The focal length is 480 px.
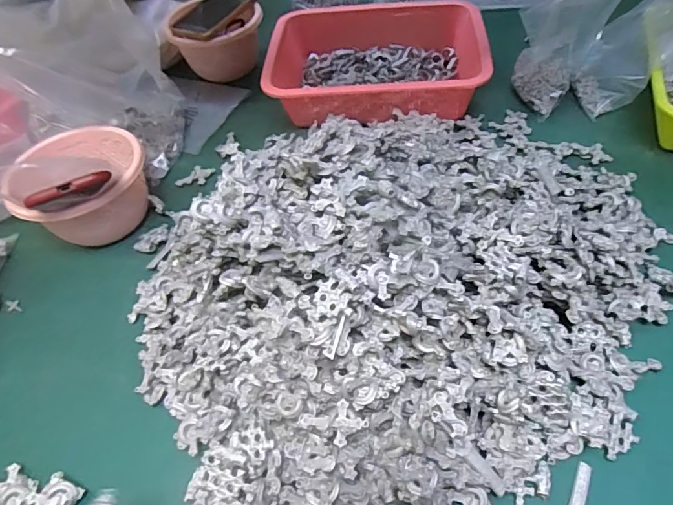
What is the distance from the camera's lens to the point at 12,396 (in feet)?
1.61

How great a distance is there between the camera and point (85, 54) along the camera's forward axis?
0.64 metres

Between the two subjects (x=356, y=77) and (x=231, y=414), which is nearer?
(x=231, y=414)

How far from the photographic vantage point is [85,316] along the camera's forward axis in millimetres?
546

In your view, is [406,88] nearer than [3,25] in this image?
Yes

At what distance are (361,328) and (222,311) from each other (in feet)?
0.43

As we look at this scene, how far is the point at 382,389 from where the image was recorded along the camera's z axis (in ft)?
1.22

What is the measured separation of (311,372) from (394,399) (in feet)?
0.23

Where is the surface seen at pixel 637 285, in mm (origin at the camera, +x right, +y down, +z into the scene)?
(295, 32, 452)

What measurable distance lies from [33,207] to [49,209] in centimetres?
1.3

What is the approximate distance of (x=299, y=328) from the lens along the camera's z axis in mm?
381

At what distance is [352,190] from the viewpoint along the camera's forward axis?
1.330ft

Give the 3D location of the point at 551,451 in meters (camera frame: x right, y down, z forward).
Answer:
(0.174, 0.160, 0.376)

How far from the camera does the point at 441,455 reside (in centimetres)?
36.8

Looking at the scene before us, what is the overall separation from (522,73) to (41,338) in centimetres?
69.5

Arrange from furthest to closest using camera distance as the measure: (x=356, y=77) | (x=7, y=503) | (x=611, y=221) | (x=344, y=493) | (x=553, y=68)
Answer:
(x=356, y=77), (x=553, y=68), (x=611, y=221), (x=7, y=503), (x=344, y=493)

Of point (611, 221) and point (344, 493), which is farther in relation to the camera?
point (611, 221)

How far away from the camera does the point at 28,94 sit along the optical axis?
623 millimetres

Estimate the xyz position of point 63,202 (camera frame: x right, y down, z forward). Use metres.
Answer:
(-0.274, -0.050, 0.503)

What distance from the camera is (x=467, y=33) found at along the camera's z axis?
0.72 metres

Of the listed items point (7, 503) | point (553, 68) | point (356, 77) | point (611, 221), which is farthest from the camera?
point (356, 77)

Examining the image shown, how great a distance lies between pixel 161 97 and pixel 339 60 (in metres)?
0.27

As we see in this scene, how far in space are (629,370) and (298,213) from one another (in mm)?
324
